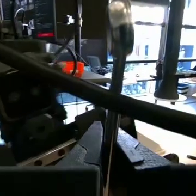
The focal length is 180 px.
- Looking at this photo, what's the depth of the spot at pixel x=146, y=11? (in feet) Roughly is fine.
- 12 feet
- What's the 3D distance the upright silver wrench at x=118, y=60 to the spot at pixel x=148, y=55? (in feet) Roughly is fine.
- 13 feet
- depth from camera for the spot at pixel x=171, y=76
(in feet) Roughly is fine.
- 6 feet
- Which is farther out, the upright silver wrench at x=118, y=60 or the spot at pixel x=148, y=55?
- the spot at pixel x=148, y=55
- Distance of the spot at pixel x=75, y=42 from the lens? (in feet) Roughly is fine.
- 4 feet
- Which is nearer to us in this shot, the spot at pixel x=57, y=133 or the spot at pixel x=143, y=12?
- the spot at pixel x=57, y=133
